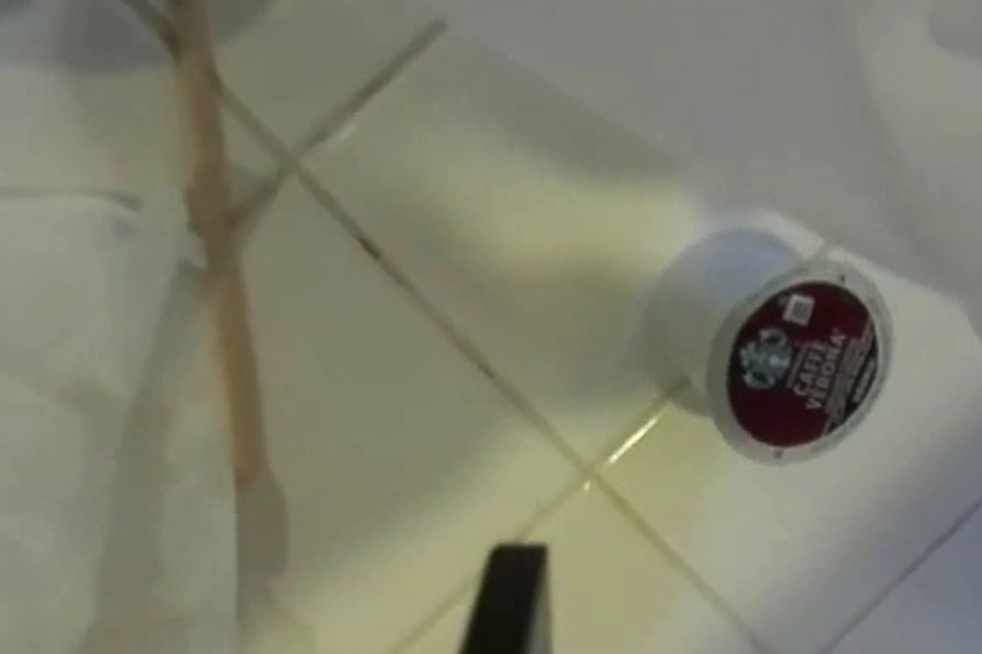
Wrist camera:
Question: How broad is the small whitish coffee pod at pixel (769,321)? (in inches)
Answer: Just about 1.9 in.

